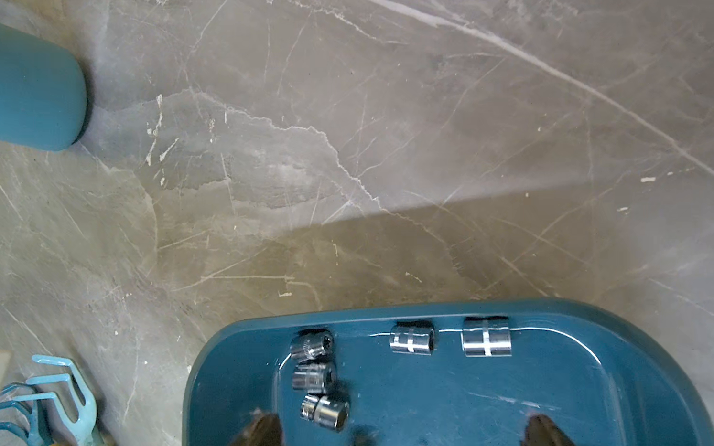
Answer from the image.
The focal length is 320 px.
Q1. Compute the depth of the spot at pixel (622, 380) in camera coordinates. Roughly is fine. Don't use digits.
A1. Six inches

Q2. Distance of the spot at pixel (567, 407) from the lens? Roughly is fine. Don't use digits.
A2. Six inches

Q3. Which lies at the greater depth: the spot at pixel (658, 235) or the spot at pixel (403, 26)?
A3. The spot at pixel (403, 26)

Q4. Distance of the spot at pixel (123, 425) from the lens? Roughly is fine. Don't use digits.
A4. Thirteen inches

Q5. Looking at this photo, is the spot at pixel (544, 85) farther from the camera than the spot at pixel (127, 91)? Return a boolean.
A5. False

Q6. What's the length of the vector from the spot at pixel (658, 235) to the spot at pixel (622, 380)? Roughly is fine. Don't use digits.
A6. Three inches

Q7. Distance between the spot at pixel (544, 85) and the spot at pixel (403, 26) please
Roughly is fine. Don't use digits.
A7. Four inches

